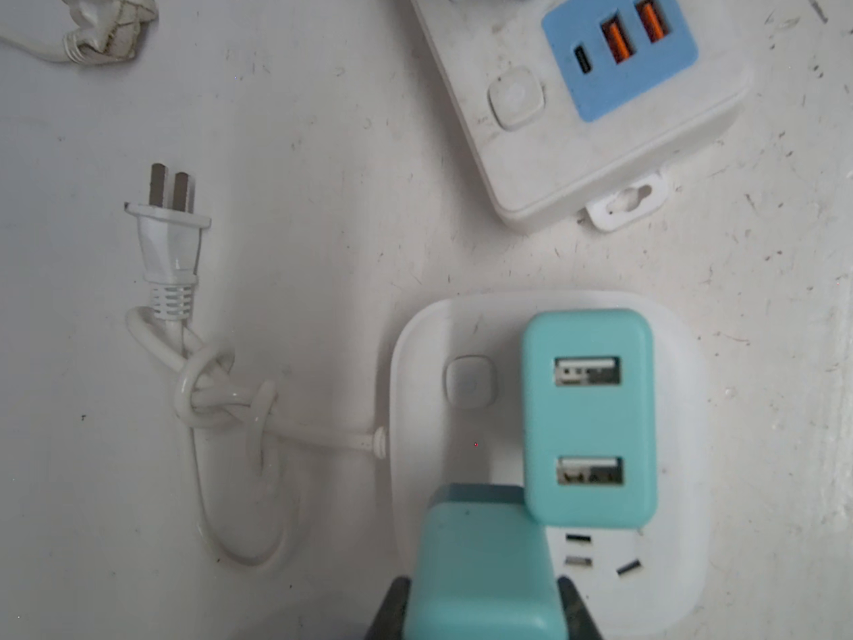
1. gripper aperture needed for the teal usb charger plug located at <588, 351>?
2.6 cm
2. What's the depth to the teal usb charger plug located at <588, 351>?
9.0 cm
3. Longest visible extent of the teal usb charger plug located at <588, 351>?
4.1 cm
